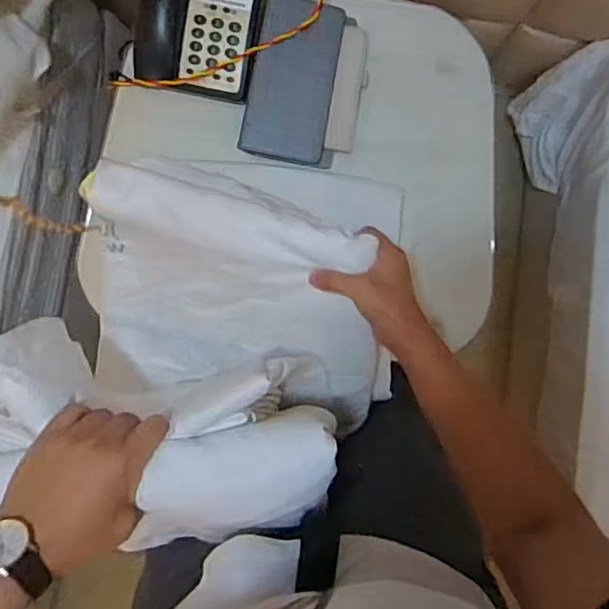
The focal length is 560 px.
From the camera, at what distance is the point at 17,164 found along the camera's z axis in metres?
0.911

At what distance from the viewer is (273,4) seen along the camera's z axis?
761mm

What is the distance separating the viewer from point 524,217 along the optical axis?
1287mm

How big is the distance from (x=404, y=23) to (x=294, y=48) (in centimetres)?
17.3

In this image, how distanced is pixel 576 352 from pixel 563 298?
0.109 metres

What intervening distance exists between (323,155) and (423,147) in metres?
0.158

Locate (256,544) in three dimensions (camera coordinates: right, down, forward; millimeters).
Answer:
(-34, 193, 502)

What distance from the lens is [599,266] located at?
897 mm

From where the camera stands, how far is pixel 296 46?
0.770 m

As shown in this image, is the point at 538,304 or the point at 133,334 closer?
the point at 133,334

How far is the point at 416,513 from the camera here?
0.540 meters

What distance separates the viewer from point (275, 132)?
78.6 centimetres

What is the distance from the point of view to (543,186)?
1.126 metres

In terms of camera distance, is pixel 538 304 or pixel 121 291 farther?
pixel 538 304

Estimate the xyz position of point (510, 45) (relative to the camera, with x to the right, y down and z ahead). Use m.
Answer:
(0.427, -0.539, 1.043)

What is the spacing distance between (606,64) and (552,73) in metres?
0.127

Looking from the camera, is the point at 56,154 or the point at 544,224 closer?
the point at 56,154

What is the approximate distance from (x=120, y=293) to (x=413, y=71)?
0.513 m

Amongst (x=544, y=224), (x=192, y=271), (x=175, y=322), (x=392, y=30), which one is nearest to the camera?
(x=192, y=271)

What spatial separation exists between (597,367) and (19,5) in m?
1.019

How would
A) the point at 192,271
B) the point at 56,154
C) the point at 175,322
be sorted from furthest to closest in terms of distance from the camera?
1. the point at 56,154
2. the point at 175,322
3. the point at 192,271

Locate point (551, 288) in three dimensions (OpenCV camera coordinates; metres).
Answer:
(0.511, -0.031, 1.087)

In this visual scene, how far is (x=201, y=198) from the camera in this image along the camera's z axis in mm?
577
